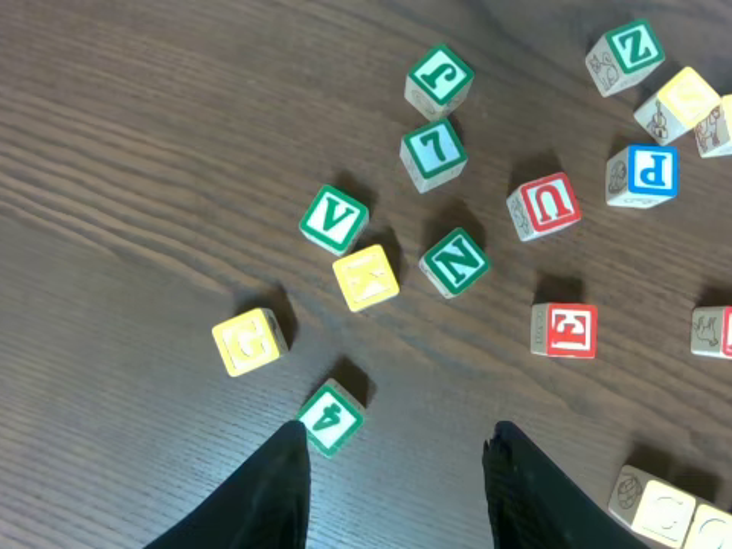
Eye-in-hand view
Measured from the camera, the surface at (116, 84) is 32.9 centimetres away.
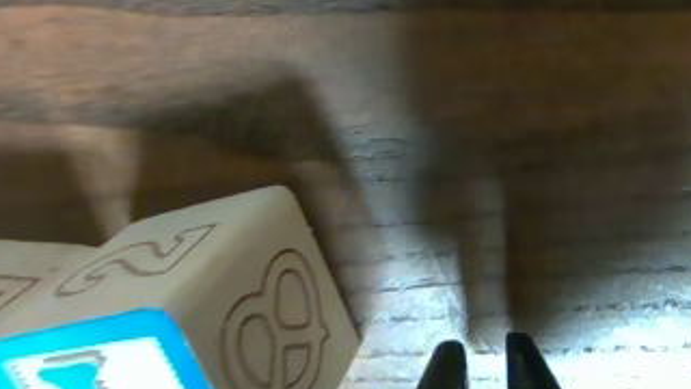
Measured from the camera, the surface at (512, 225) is 9.3 centimetres away.
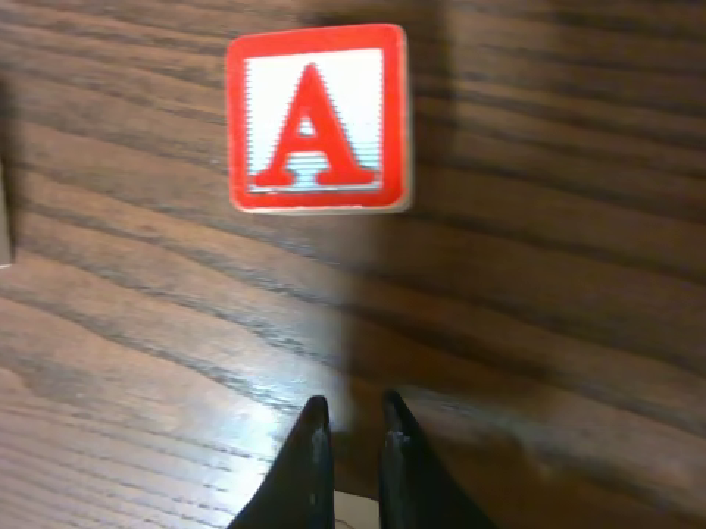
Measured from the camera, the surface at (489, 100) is 10.1 centimetres away.
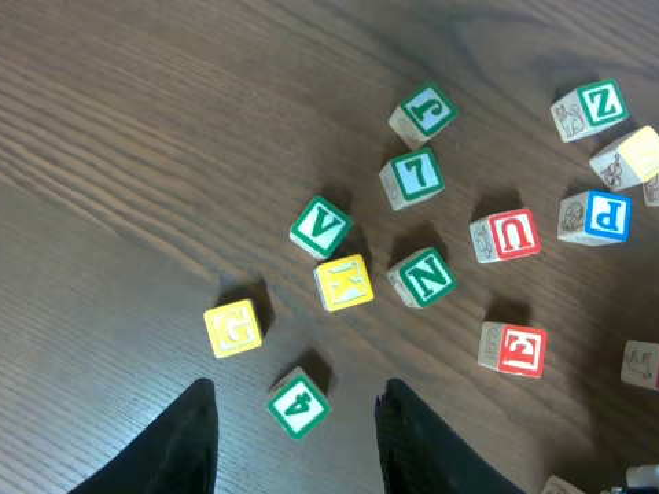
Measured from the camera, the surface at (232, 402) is 29.6 centimetres away.
